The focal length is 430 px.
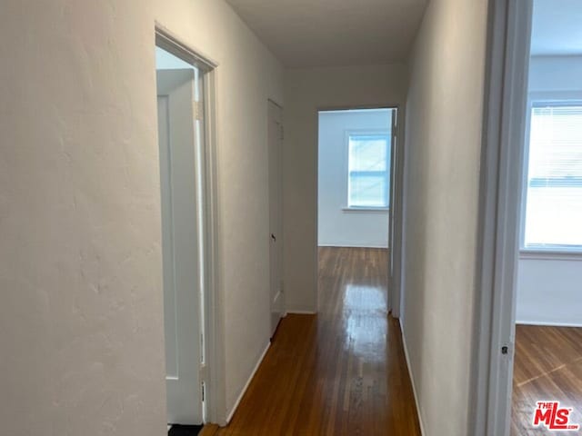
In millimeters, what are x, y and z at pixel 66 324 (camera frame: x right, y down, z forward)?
(-603, 288, 1163)

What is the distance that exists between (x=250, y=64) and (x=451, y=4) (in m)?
1.54

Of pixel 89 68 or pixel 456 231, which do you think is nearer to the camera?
pixel 89 68

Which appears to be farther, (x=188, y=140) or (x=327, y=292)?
(x=327, y=292)

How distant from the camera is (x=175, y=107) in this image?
231cm

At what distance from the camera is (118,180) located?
4.56ft

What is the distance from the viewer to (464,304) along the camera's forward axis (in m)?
1.46

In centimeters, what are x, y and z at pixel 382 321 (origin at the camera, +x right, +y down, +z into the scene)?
(90, 101, 425)

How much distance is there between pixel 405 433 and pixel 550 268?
249cm

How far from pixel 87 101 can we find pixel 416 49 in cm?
253

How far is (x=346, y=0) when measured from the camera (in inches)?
94.3

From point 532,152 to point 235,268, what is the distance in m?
3.03

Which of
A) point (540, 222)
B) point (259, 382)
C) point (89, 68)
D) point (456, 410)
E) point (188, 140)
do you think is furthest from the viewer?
point (540, 222)

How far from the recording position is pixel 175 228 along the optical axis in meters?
2.39

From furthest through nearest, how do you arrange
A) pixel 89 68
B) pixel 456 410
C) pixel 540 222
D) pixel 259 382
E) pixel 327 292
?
1. pixel 327 292
2. pixel 540 222
3. pixel 259 382
4. pixel 456 410
5. pixel 89 68

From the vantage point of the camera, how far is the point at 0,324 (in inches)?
37.2

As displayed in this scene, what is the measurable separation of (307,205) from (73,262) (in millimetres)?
3236

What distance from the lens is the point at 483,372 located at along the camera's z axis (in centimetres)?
132

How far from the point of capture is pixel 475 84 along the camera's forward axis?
1356mm

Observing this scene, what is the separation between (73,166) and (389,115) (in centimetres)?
707

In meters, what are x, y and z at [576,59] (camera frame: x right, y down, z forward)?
(2.51, -1.39, 3.79)

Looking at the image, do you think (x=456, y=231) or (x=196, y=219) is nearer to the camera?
(x=456, y=231)

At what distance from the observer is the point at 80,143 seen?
1.20 metres
